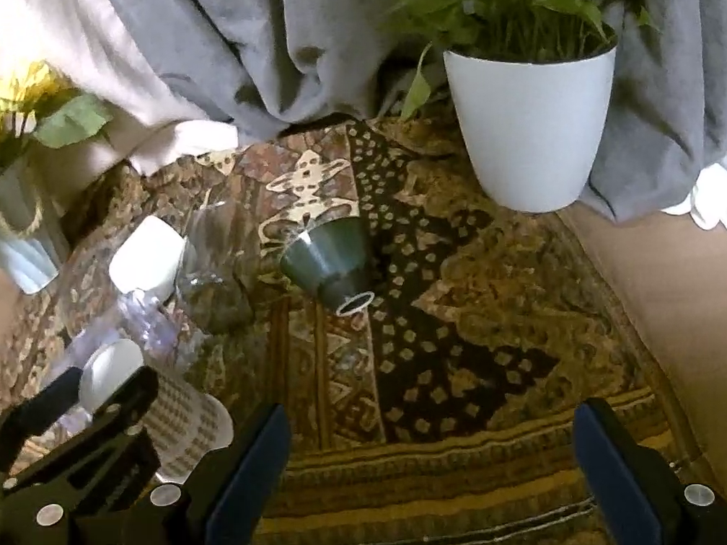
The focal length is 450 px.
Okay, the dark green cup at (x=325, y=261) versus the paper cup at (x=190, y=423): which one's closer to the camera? the paper cup
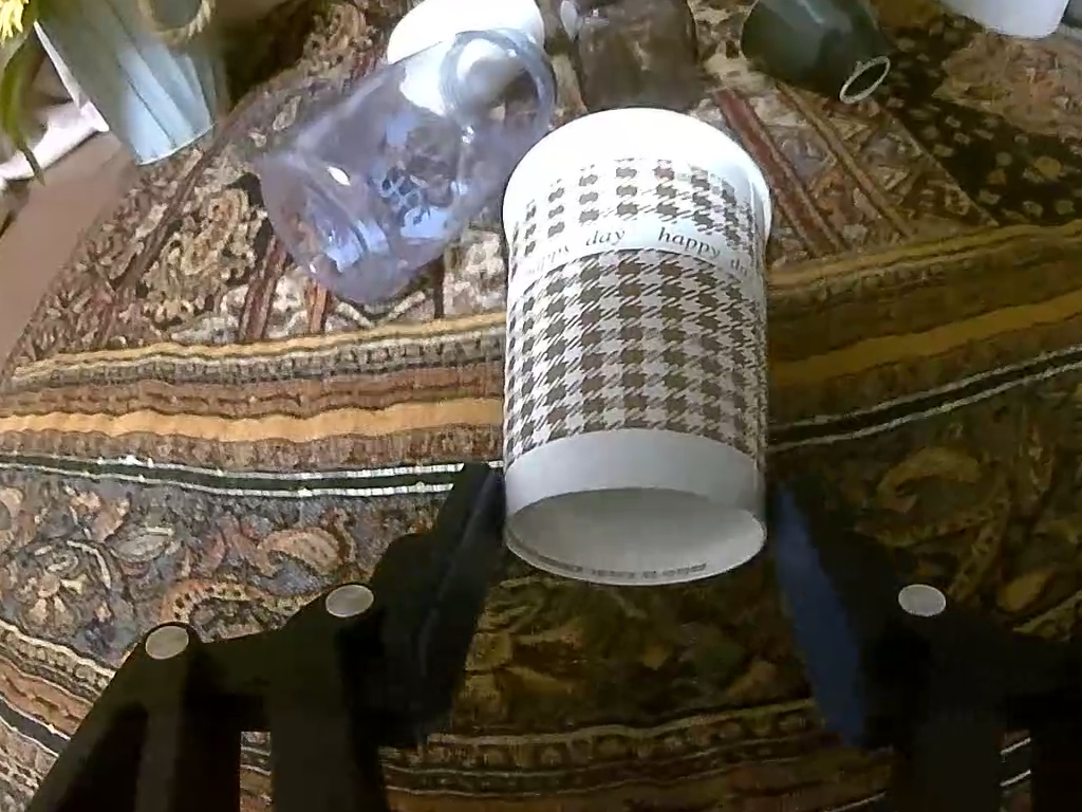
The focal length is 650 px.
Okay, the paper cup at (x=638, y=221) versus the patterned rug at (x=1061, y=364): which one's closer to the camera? the paper cup
